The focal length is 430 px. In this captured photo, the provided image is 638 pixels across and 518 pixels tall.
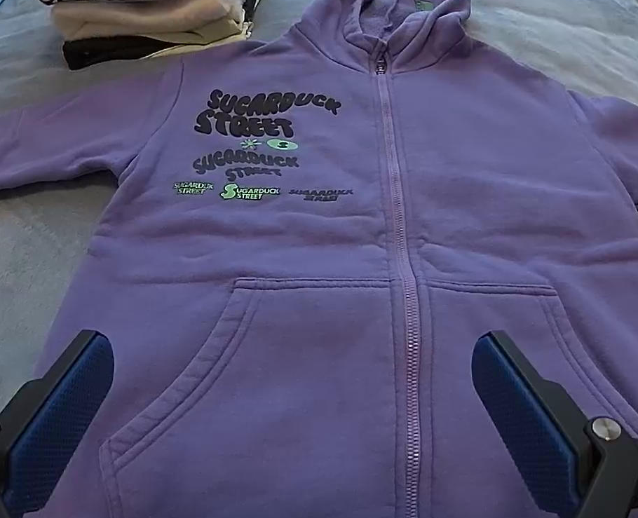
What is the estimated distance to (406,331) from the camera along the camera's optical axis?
10.23 inches

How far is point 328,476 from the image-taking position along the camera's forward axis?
0.675 feet

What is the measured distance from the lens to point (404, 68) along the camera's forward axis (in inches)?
17.75

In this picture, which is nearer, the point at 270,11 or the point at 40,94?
the point at 40,94

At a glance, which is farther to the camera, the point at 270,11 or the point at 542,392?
the point at 270,11

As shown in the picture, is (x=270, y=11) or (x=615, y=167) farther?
(x=270, y=11)

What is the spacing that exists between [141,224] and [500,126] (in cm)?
34.9

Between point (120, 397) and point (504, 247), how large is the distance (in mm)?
288

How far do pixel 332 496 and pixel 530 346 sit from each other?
157 mm

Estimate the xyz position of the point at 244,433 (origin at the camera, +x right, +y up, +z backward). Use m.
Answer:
(-0.039, -0.095, -0.218)

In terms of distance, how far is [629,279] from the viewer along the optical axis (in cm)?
29.1

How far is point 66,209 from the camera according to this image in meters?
0.331

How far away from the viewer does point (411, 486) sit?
0.202 meters

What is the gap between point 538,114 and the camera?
0.409 metres

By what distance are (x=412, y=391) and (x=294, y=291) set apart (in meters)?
0.097

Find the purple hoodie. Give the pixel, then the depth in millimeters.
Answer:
(327, 229), 317 millimeters

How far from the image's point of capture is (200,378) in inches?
9.27

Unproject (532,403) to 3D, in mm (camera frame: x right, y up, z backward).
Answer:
(47, -32, -83)
